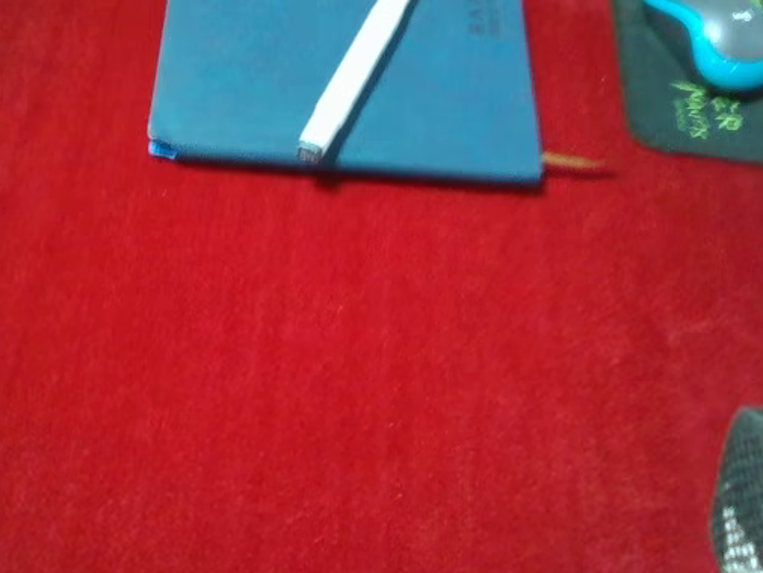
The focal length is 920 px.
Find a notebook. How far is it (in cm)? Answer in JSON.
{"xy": [265, 65], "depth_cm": 51.5}
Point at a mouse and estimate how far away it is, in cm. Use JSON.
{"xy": [715, 32], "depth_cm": 53.7}
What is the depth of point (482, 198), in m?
0.497
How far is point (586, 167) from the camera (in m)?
0.508
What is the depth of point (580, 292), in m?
0.469
